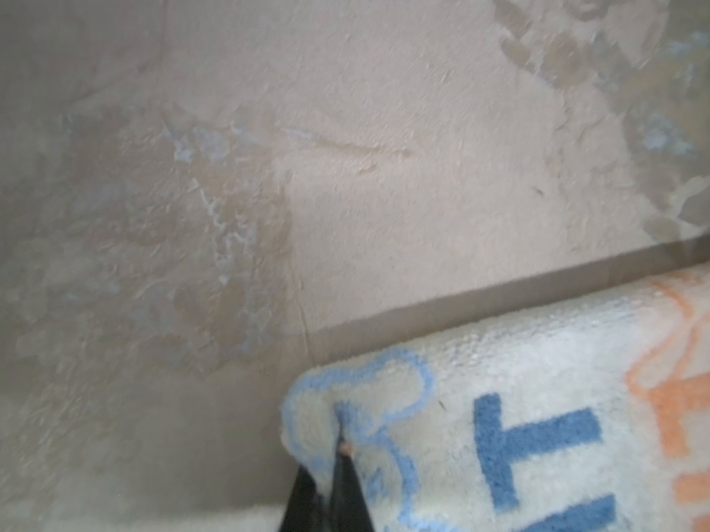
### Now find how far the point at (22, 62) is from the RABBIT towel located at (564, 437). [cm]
Approx. 21.0 centimetres

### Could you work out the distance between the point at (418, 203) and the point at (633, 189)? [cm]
Approx. 8.0 centimetres

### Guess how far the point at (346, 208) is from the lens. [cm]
Approx. 10.1 centimetres

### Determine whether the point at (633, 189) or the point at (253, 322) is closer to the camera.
The point at (253, 322)

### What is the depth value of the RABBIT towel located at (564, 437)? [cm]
Approx. 10.7 centimetres

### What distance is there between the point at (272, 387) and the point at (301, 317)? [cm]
Approx. 2.4 centimetres

